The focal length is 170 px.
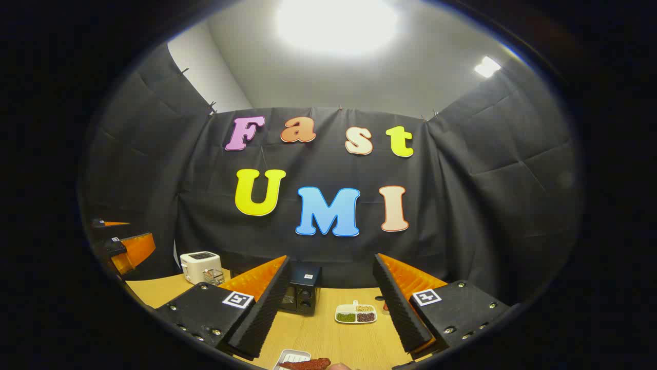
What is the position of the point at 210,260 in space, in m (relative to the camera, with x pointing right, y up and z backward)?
(-0.560, -0.383, -0.551)

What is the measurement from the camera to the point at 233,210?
859 millimetres

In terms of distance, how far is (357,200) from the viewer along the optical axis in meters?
0.90

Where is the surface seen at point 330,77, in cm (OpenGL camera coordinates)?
(1.2, 163.8, -170.8)

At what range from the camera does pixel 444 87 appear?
1.12m

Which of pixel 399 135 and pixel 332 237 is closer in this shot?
pixel 332 237

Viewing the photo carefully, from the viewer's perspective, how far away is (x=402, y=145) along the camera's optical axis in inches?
42.04

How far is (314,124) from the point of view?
108.1cm

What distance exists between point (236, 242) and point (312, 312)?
0.63m

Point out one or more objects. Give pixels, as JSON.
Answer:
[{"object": "small white tray", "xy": [291, 356]}]

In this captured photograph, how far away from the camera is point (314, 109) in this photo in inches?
45.02

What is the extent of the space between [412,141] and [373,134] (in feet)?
1.04

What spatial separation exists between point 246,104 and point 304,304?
3006 mm

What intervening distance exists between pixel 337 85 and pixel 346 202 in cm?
186.7

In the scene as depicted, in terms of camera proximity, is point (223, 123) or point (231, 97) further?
point (231, 97)

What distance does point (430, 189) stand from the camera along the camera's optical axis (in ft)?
3.08

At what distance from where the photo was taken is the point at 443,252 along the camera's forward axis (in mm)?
766

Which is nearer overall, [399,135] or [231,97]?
[399,135]
